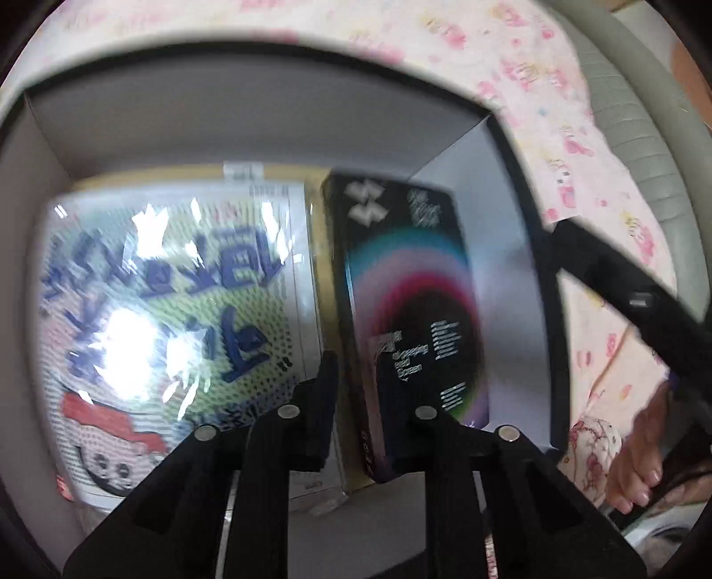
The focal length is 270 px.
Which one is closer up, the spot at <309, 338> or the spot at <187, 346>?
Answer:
The spot at <187, 346>.
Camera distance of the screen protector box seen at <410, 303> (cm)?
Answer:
Around 15.0 centimetres.
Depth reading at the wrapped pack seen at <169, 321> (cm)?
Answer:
Around 9.9 centimetres.
